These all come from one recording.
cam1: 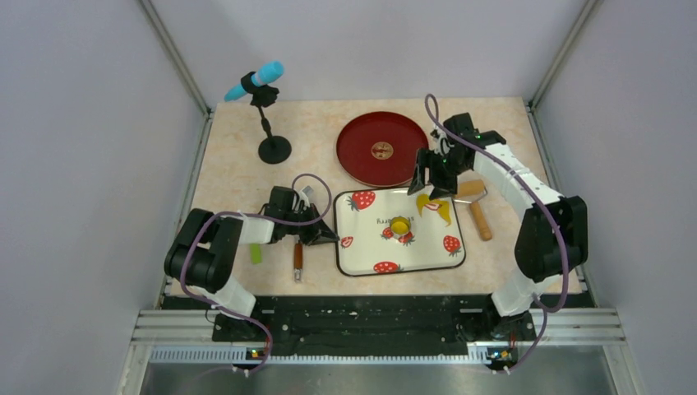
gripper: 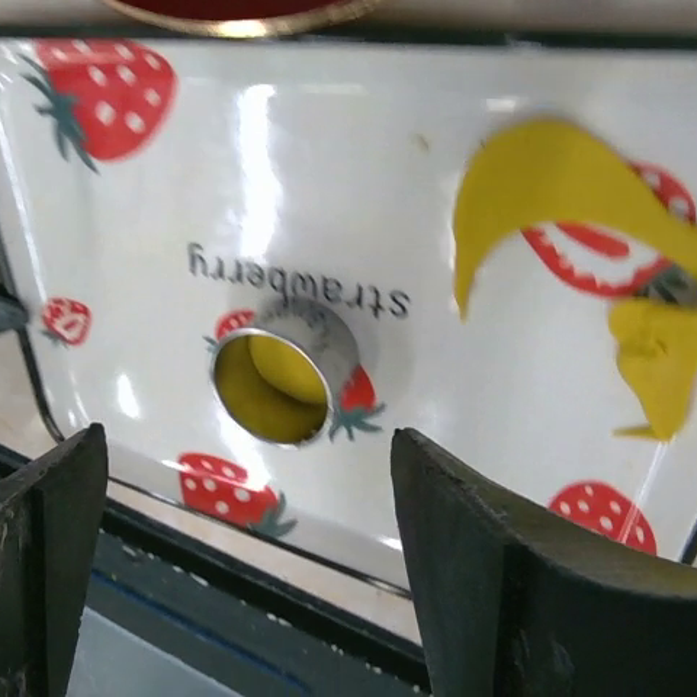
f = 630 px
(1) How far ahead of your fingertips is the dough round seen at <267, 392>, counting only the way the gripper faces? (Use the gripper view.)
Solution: 10.5 cm ahead.
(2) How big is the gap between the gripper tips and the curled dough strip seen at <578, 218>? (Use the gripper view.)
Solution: approx 14.2 cm
